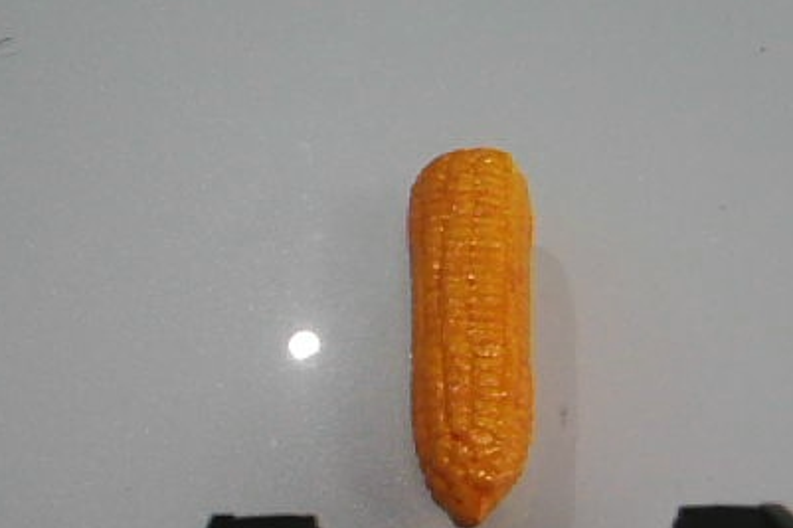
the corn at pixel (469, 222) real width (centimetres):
3.7
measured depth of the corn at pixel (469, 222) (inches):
12.8
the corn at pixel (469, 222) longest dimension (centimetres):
12.8
